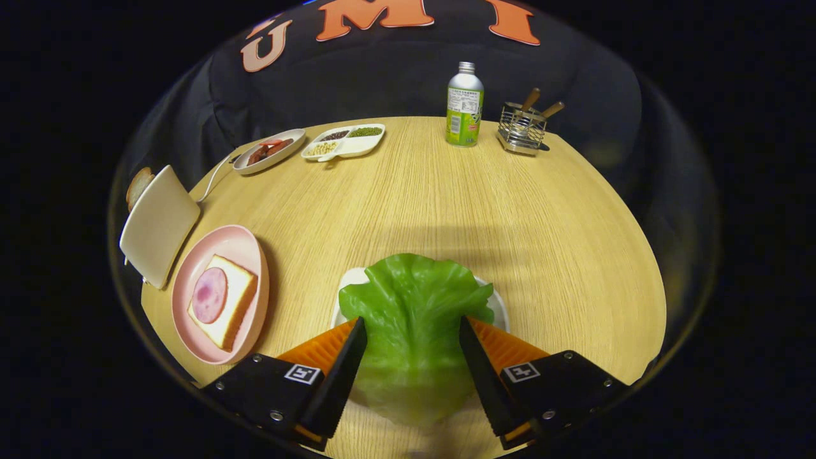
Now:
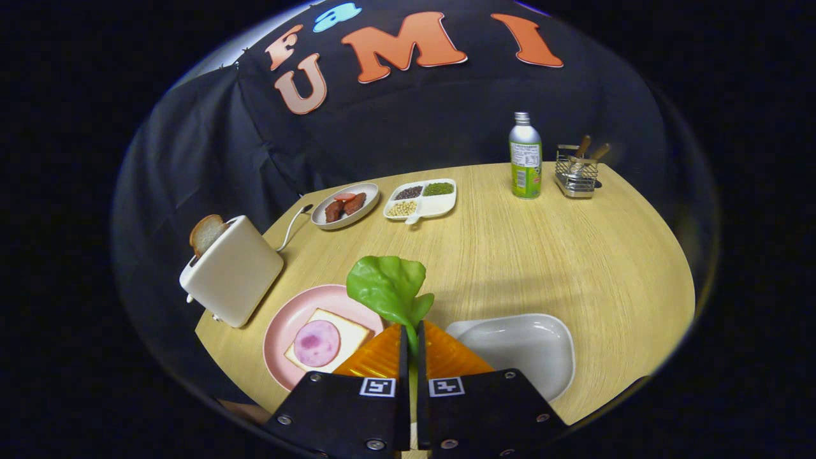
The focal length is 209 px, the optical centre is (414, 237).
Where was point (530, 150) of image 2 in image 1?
[469, 96]
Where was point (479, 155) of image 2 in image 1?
[422, 110]
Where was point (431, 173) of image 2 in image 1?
[366, 120]
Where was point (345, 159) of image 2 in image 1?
[283, 108]
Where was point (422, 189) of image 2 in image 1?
[348, 132]
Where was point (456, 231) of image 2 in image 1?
[372, 170]
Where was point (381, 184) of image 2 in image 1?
[311, 130]
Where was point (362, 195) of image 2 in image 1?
[289, 140]
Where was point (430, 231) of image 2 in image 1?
[344, 169]
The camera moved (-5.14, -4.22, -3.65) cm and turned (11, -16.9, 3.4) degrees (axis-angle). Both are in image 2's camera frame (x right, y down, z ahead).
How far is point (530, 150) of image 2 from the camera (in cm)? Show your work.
Match in image 1: (469, 96)
Lens distortion: too large to triangulate
Depth ≈ 28.7 cm
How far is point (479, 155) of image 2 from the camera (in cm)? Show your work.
Match in image 1: (422, 110)
Lens distortion: too large to triangulate
Depth ≈ 61.1 cm
